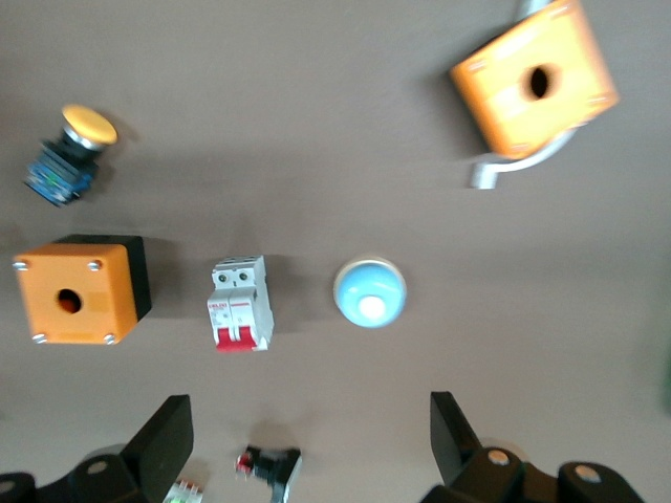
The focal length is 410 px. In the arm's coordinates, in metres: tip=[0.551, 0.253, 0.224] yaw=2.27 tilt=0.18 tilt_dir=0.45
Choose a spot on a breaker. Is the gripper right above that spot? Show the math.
Breaker: at (238, 304)
Where the gripper would land: (334, 249)
Offset right in the picture ≈ -0.073 m
Offset up in the picture ≈ -0.026 m
Picture right, in the arm's axes = (cos(yaw), sin(yaw)) = (cos(2.27), sin(2.27)) = (-0.644, 0.765)
Picture up, in the arm's axes = (-sin(yaw), cos(yaw)) = (-0.765, -0.644)
Move = offset right * picture right + offset up * picture up = -0.073 * (-0.644, 0.765) + (-0.026) * (-0.765, -0.644) = (0.067, -0.039) m
Target = tip + move = (0.551, 0.253) + (0.067, -0.039) = (0.618, 0.214) m
Length of the move = sqrt(0.067^2 + (-0.039)^2) = 0.078 m
Lined up (within 0.02 m)? 0.078 >= 0.02, so no
